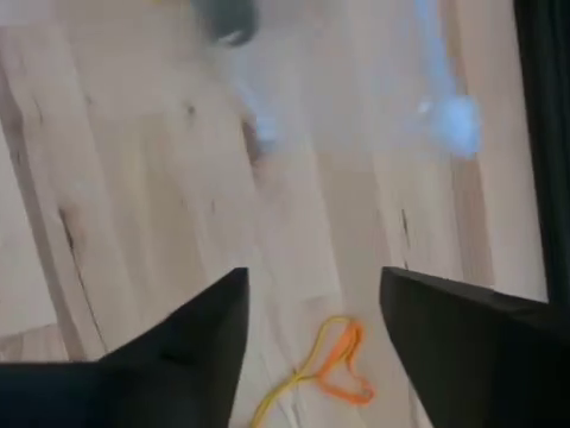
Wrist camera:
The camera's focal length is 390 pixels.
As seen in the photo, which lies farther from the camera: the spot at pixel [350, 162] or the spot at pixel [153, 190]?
Between the spot at pixel [153, 190] and the spot at pixel [350, 162], the one that lies farther from the camera is the spot at pixel [350, 162].
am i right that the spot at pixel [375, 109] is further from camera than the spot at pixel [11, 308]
Yes.
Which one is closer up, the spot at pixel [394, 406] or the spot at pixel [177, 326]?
Out of the spot at pixel [394, 406] and the spot at pixel [177, 326], closest to the camera is the spot at pixel [177, 326].
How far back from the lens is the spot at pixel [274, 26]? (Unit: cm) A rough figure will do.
In camera coordinates, the spot at pixel [274, 26] has a depth of 25 centimetres.
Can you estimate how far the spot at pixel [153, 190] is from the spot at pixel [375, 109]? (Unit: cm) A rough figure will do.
The estimated distance from the spot at pixel [153, 190] to the spot at pixel [375, 109] is 16 centimetres.
